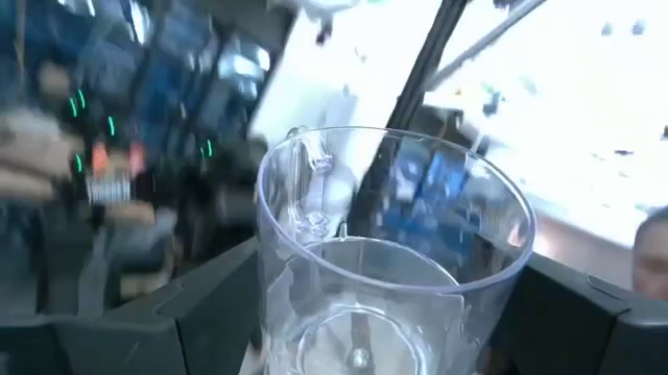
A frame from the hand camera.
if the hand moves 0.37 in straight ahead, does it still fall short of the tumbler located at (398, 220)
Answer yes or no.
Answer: yes
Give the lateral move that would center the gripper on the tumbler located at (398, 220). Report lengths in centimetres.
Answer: right 1.3 cm
